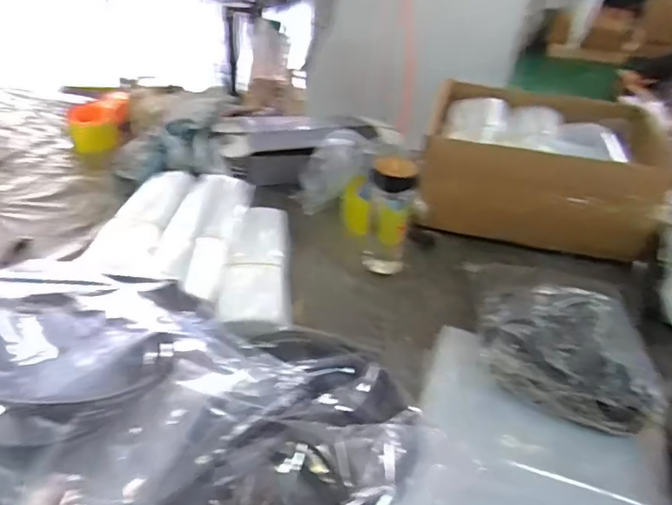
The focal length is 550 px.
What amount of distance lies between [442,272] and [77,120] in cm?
77.9

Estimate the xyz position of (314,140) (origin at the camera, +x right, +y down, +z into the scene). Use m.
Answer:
(-0.037, -0.197, 0.973)

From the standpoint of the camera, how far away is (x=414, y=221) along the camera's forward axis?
98.4cm

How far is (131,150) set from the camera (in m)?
1.037

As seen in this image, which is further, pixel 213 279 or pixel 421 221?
pixel 421 221

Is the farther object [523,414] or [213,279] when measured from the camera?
[213,279]

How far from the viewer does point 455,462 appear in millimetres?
579

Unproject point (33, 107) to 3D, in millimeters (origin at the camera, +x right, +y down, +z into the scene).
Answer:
(-734, -352, 1342)

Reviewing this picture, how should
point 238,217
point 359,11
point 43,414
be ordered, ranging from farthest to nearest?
1. point 359,11
2. point 238,217
3. point 43,414

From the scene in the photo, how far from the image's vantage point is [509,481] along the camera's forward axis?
22.45 inches

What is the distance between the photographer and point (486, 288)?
0.831 m

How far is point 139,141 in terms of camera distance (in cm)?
103.7

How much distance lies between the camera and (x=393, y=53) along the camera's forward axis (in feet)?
5.456

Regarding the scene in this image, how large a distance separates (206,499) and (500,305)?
1.512 ft

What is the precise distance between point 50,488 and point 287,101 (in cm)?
178.8

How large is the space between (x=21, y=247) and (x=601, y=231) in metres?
1.043

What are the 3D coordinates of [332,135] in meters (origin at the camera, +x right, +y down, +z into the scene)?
(-0.007, -0.204, 0.964)

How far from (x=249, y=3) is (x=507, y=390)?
3.690 feet

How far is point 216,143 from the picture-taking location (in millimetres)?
1097

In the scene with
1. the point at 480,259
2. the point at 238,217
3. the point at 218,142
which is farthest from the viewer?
the point at 218,142

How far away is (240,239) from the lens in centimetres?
82.8

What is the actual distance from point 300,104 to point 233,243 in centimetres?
126.4
